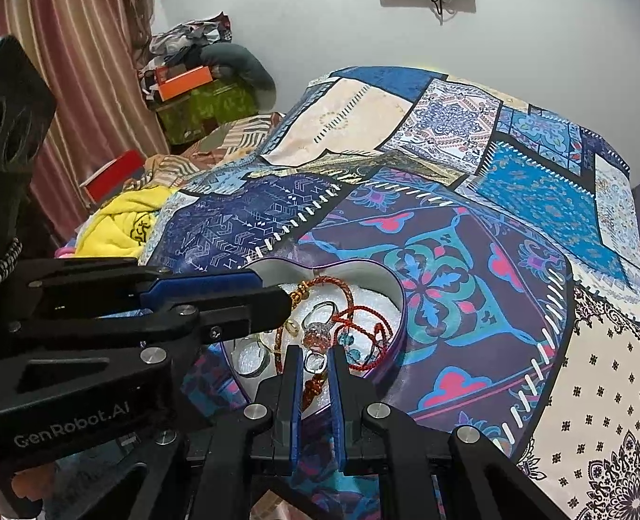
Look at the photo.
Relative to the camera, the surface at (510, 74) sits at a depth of 849 mm.
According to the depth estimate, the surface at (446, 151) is 434 mm from the camera.
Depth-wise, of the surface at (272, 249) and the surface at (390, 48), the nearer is the surface at (272, 249).
